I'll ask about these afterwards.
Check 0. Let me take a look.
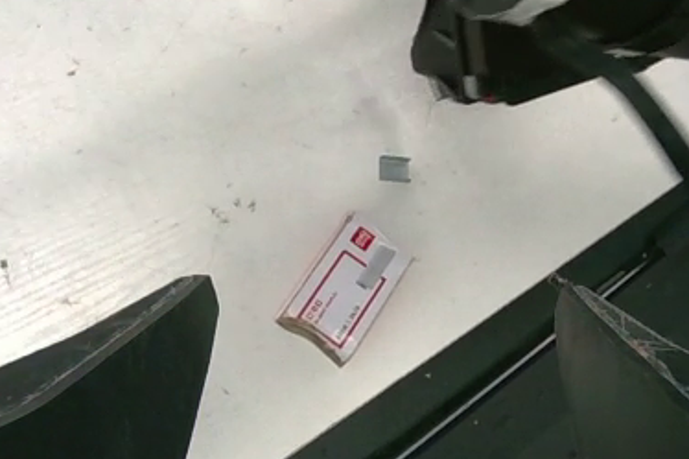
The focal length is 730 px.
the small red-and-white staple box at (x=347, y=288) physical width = 4.0 cm
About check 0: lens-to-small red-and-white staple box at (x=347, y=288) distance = 36.0 cm
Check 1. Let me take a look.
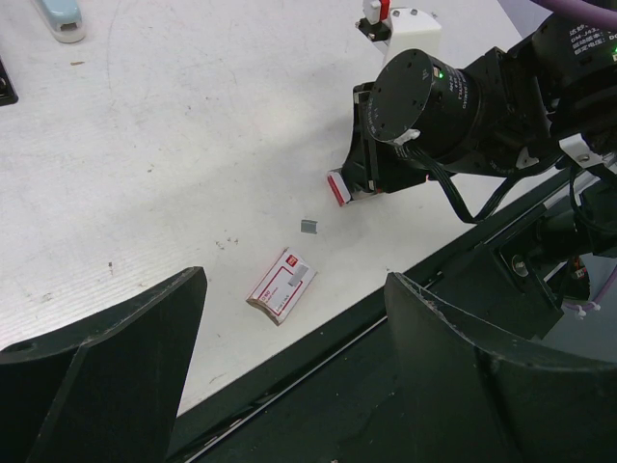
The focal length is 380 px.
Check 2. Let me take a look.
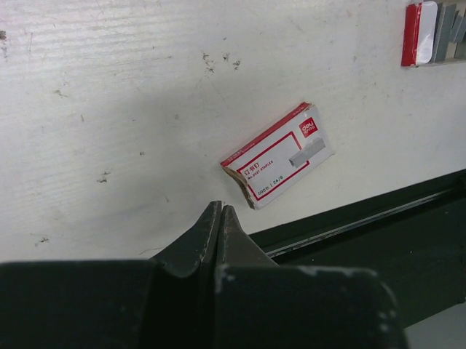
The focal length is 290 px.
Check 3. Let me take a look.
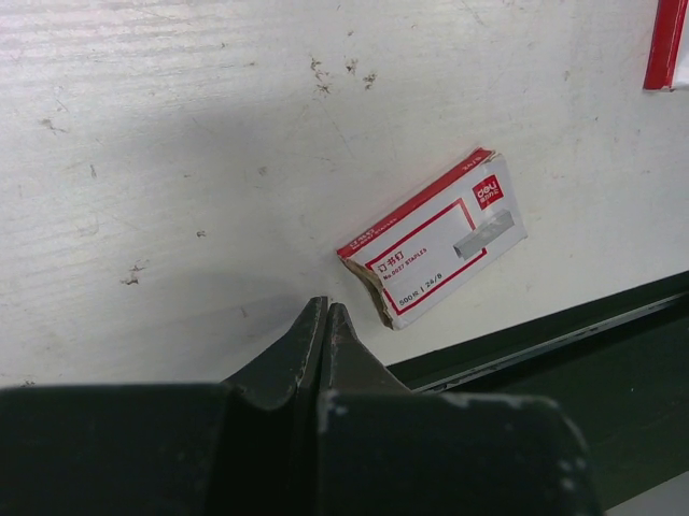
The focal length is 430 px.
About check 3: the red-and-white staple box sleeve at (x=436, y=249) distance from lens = 15.5 cm
